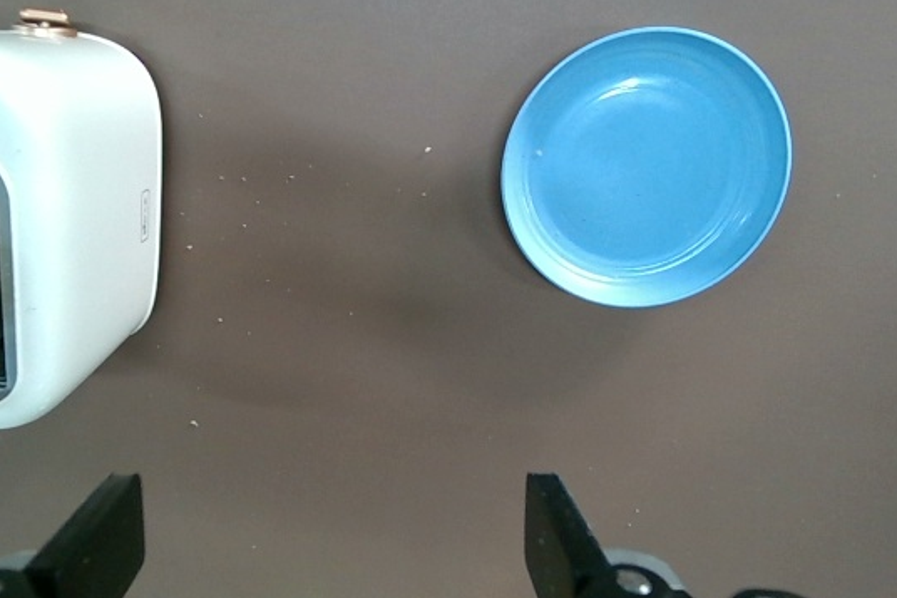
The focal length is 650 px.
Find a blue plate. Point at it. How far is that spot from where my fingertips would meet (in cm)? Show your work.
Where the fingertips would meet: at (336, 486), depth ≈ 16.4 cm
Blue plate: at (648, 159), depth ≈ 46.6 cm
Ahead = object depth - fingertip depth = 46.6 - 16.4 = 30.2 cm
Right of the fingertips ≈ 20.6 cm
Down from the fingertips ≈ -12.1 cm
Straight-line distance = √(ahead² + right² + down²) = √(30.2² + 20.6² + (-12.1)²) = 38.5 cm
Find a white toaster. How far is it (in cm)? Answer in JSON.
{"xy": [27, 133], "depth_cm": 32.4}
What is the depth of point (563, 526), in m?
0.12
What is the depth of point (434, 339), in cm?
52.2
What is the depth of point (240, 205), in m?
0.50
